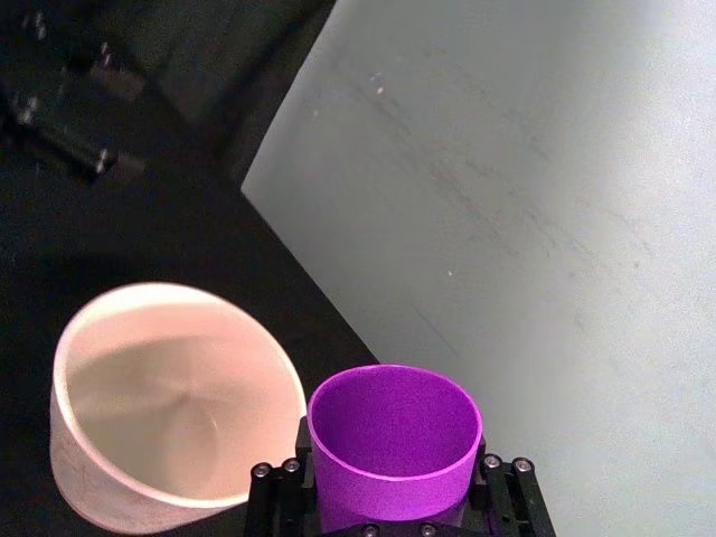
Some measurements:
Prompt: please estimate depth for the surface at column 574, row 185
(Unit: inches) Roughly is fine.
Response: 25 in.

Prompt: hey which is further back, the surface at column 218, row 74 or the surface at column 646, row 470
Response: The surface at column 218, row 74.

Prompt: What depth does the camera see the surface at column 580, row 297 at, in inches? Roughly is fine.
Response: 26 in.

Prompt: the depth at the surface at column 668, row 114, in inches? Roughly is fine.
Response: 23 in.

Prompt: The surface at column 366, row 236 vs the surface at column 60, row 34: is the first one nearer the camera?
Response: No.

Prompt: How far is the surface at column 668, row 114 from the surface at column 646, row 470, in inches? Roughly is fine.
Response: 20 in.

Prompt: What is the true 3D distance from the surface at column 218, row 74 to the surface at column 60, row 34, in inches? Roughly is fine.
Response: 22 in.

